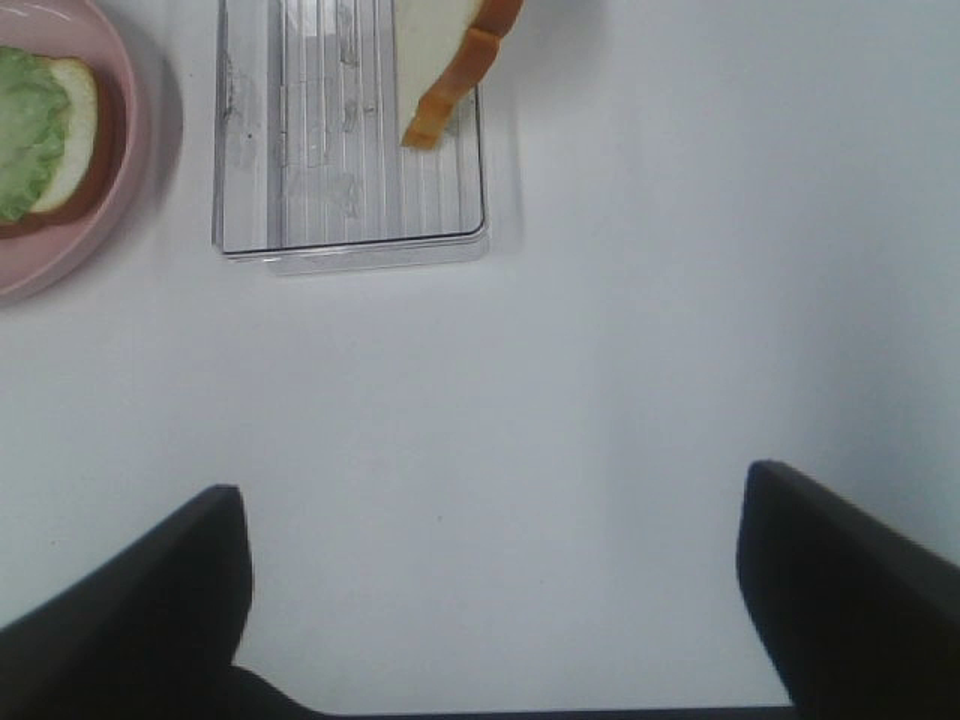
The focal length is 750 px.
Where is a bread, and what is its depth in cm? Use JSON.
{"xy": [71, 186], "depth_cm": 40.2}
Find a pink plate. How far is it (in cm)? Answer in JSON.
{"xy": [57, 29], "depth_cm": 44.0}
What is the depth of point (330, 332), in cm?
39.8
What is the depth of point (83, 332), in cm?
41.1
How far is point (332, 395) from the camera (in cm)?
39.1
